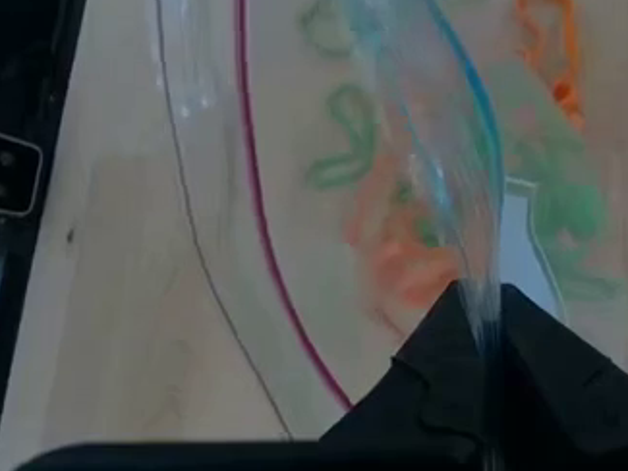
<question>Which is nearer to us in this shot, the spot at (47,91) or the spot at (590,304)? Answer in a sentence.</question>
<answer>That would be the spot at (590,304).</answer>
<question>Estimate how far from the lens the spot at (228,305) is. A rough figure will do. Answer in a sentence.</question>
<answer>Its depth is about 348 millimeters.</answer>
<question>how much deeper in the frame is the spot at (33,18) than the spot at (140,360)
A rough figure will do. Answer in a sentence.</question>
<answer>The spot at (33,18) sits 64 millimeters further back.</answer>
<question>distance from camera to the spot at (555,80)? A rough figure will do. Tell me briefly.</question>
<answer>Looks like 292 millimeters.</answer>
<question>What is the direct line distance between the spot at (228,305) and the spot at (47,91)? A rough figure will do. Tell me briefly.</question>
<answer>Around 189 millimeters.</answer>
<question>what is distance of the spot at (192,358) to the camera
A rough figure will do. Tell me briefly.</question>
<answer>About 353 millimeters from the camera.</answer>
